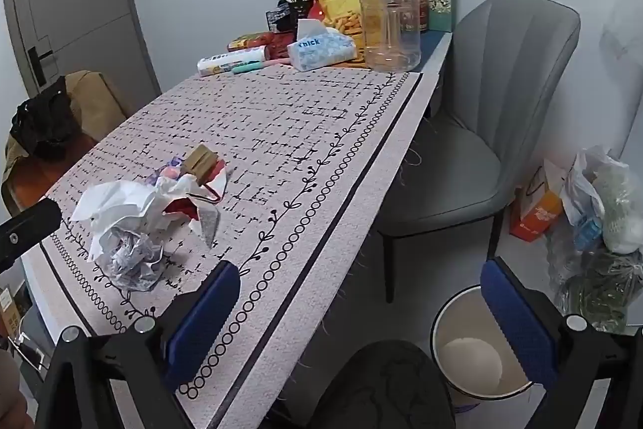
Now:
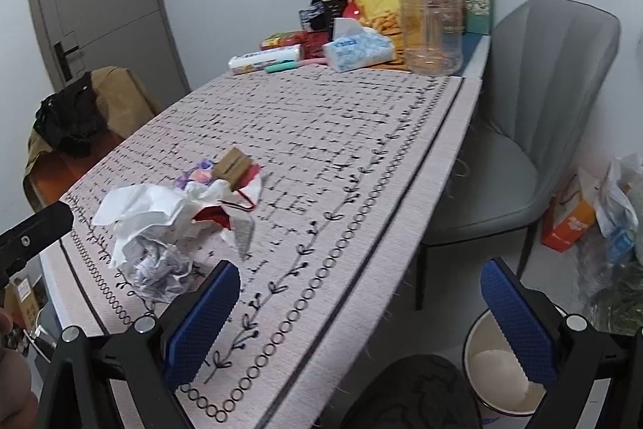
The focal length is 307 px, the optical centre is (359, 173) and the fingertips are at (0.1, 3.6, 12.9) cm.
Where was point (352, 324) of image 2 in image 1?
[310, 302]
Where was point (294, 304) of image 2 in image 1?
[256, 285]
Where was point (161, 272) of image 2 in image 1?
[135, 260]
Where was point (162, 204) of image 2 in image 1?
[135, 198]
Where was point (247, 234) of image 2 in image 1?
[213, 223]
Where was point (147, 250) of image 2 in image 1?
[122, 240]
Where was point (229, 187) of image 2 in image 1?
[196, 181]
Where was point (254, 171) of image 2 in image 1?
[220, 167]
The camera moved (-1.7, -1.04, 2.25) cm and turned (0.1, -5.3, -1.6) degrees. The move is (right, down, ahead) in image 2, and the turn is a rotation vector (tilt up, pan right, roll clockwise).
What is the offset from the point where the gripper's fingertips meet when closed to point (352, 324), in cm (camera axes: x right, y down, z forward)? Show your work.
Same point in image 1: (310, 302)
Lens distortion: too large to triangulate
Depth ~ 21.5 cm
Right of the camera ~ -0.5 cm
Down from the camera ~ 11.6 cm
From the fingertips = (right, down, depth) - fingertips = (-0.5, 11.6, 21.5) - (0.1, 3.6, 12.9) = (-0.6, 8.0, 8.6) cm
Between the fingers? no
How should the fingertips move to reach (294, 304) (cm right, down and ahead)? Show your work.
Same point in image 1: (256, 285)
Lens distortion: large, but it mostly cancels out here
Without the rotation = (256, 285) rotated by (-0.1, 5.3, 1.6) degrees = (284, 280)
Shift in y = 280 - 304 = -24 px
Pixels from centre = 280 - 173 = 107 px
Depth = (focal length * move down - pixels from centre * move ahead) / shift = (307 * (-1.04) - 107 * 2.25) / (-24) = (-319.28 - 240.75) / (-24) = -560.03 / (-24) = 23.3 cm
Right of the camera ~ -5.3 cm
Down from the camera ~ 10.9 cm
From the fingertips = (right, down, depth) - fingertips = (-5.3, 10.9, 23.3) - (0.1, 3.6, 12.9) = (-5.4, 7.3, 10.4) cm
Between the fingers? no
